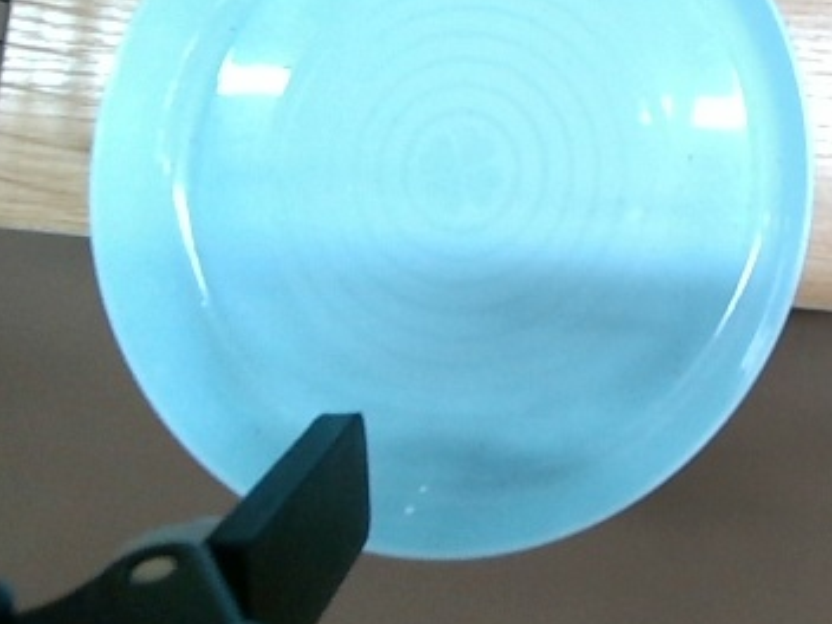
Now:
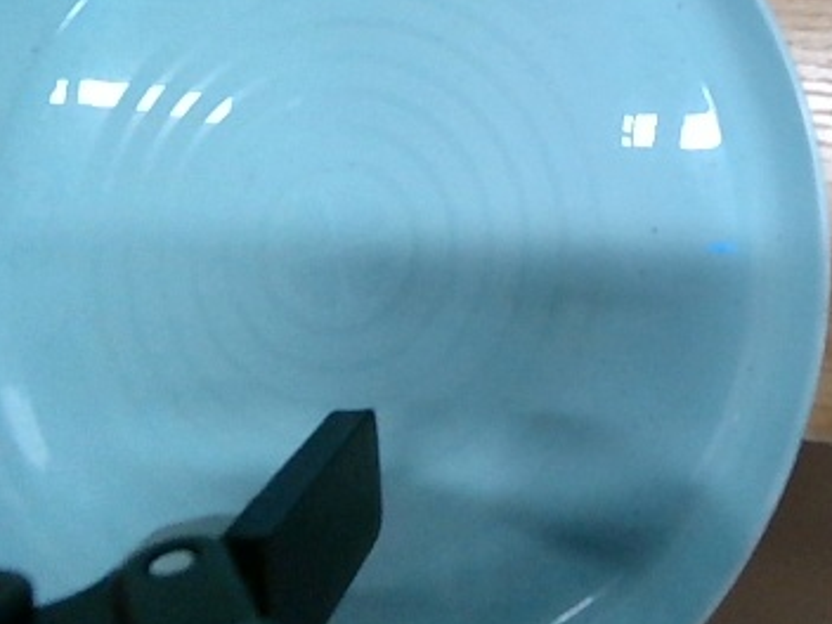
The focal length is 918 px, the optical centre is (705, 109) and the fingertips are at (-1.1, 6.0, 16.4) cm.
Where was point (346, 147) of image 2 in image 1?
[465, 100]
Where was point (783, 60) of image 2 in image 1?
[784, 40]
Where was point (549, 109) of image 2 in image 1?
[614, 72]
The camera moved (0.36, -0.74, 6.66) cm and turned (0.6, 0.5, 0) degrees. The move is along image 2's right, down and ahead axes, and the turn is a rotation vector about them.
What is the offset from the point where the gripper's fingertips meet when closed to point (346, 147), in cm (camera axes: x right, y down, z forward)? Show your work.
Same point in image 1: (465, 100)
Lens distortion: small
Without the rotation = (465, 100) rotated by (-0.6, -0.5, 0) degrees = (456, 110)
Parallax in x = 456 - 346 = 110 px
Pixels from centre = 456 - 705 = -249 px
Depth = (focal length * move right - pixels from centre * move ahead) / parallax = (918 * 0.36 - (-249) * 6.66) / 110 = (330.48 - (-1658.34)) / 110 = 1988.82 / 110 = 18.1 cm
Right of the camera = (x - centre x) * depth / focal length = (346 - 705) * 18.1 / 918 = -7.1 cm
Down from the camera = (y - centre y) * depth / focal length = (147 - 109) * 18.1 / 918 = 0.7 cm
Offset = (right, down, depth) - fingertips = (-7.1, 0.7, 18.1) - (-1.1, 6.0, 16.4) = (-6.0, -5.3, 1.7) cm
Would the fingertips close on that exact spot? no
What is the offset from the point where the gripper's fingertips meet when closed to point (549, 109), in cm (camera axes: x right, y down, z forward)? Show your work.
Same point in image 1: (614, 72)
Lens distortion: small
Without the rotation = (614, 72) rotated by (-0.6, -0.5, 0) degrees = (606, 82)
Parallax in x = 606 - 549 = 57 px
Pixels from centre = 606 - 705 = -99 px
Depth = (focal length * move right - pixels from centre * move ahead) / parallax = (918 * 0.36 - (-99) * 6.66) / 57 = (330.48 - (-659.34)) / 57 = 989.82 / 57 = 17.4 cm
Right of the camera = (x - centre x) * depth / focal length = (549 - 705) * 17.4 / 918 = -3.0 cm
Down from the camera = (y - centre y) * depth / focal length = (109 - 109) * 17.4 / 918 = 0.0 cm
Offset = (right, down, depth) - fingertips = (-3.0, 0.0, 17.4) - (-1.1, 6.0, 16.4) = (-1.9, -6.0, 1.0) cm
Would the fingertips close on that exact spot? no
